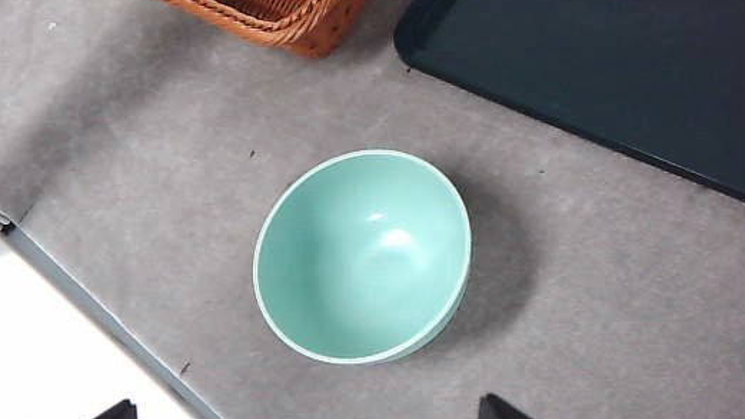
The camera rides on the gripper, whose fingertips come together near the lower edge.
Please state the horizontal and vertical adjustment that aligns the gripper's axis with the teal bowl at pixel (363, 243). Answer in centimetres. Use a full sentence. The alignment correction needed for the teal bowl at pixel (363, 243) in the gripper frame is 3.4 centimetres right and 5.9 centimetres down.
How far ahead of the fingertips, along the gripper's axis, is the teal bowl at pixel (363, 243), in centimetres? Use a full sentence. In the gripper's forward direction, the gap from the tips to the teal bowl at pixel (363, 243) measures 26.5 centimetres.
